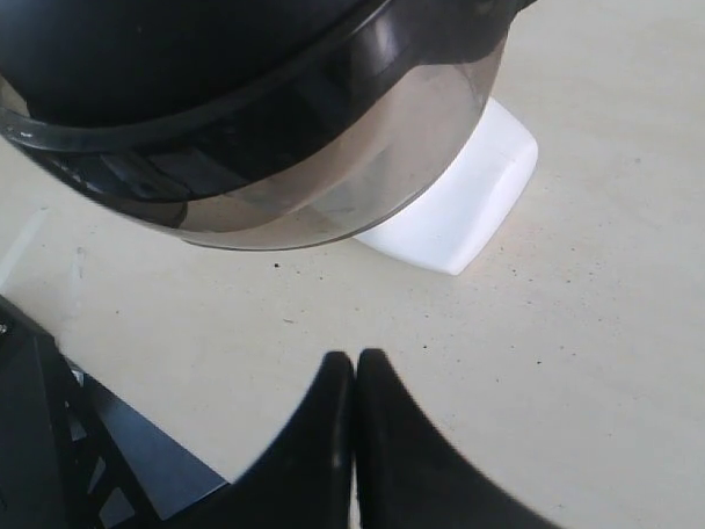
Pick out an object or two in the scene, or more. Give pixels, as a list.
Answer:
- helmet [161,52]

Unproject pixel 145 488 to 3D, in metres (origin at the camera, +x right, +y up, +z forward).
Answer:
(-0.165, -0.178, 0.470)

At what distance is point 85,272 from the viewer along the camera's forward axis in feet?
1.876

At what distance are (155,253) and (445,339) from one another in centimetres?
29.3

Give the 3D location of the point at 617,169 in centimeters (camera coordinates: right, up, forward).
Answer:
(19.8, 7.1, 42.6)

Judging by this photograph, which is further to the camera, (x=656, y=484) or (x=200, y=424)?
(x=200, y=424)

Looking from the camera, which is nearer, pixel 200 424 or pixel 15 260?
pixel 200 424

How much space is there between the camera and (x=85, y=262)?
0.576 metres

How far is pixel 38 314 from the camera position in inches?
22.54

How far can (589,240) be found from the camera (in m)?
0.416

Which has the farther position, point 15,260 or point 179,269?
point 15,260

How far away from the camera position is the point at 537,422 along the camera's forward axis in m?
0.389

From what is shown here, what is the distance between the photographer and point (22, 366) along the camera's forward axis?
20.79 inches

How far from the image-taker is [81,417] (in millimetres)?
511

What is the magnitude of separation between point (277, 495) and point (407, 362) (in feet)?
1.214

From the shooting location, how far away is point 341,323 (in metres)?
0.461

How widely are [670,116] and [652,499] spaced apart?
268mm

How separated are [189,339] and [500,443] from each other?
27.1 cm
